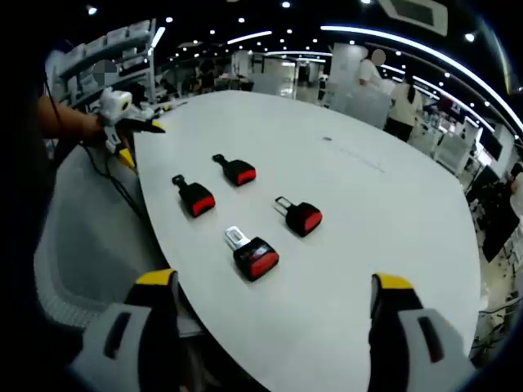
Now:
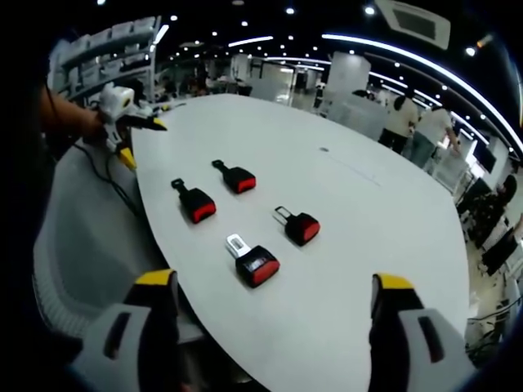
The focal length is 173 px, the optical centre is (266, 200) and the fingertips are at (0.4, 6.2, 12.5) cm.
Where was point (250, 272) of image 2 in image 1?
[248, 265]
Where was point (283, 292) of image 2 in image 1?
[283, 286]
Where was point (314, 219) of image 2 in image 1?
[315, 208]
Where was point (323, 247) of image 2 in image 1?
[325, 237]
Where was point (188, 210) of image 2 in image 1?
[187, 204]
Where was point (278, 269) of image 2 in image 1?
[277, 261]
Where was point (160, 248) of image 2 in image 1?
[160, 244]
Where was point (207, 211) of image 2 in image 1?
[207, 205]
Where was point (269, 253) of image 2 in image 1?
[267, 245]
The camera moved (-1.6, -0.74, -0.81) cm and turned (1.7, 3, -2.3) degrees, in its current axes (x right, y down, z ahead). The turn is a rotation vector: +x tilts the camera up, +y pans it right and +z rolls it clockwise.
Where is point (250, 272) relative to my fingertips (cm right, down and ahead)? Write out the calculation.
In image 1: (248, 265)
Lens distortion: small
Corrected for the turn = (248, 265) rotated by (-1.7, -3, 2.3) degrees = (236, 270)
Parallax in x = 236 - 250 = -14 px
Pixels from centre = 236 - 266 = -30 px
Depth = (focal length * move right - pixels from centre * move ahead) / parallax = (173 * (-1.6) - (-30) * (-0.81)) / (-14) = (-276.8 - 24.3) / (-14) = -301.1 / (-14) = 21.5 cm
Right of the camera ~ -2.1 cm
Down from the camera ~ 9.6 cm
Offset = (right, down, depth) - fingertips = (-2.1, 9.6, 21.5) - (0.4, 6.2, 12.5) = (-2.5, 3.4, 9.0) cm
Would the fingertips close on that exact spot? no
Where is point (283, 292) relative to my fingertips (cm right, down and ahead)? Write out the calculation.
In image 1: (283, 286)
Lens distortion: small
Corrected for the turn = (283, 286) rotated by (-1.7, -3, 2.3) degrees = (270, 293)
Parallax in x = 270 - 283 = -13 px
Pixels from centre = 270 - 266 = 4 px
Depth = (focal length * move right - pixels from centre * move ahead) / parallax = (173 * (-1.6) - 4 * (-0.81)) / (-13) = (-276.8 - (-3.24)) / (-13) = -273.56 / (-13) = 21.0 cm
Right of the camera ~ 2.2 cm
Down from the camera ~ 12.4 cm
Offset = (right, down, depth) - fingertips = (2.2, 12.4, 21.0) - (0.4, 6.2, 12.5) = (1.8, 6.2, 8.5) cm
Would the fingertips close on that exact spot? no
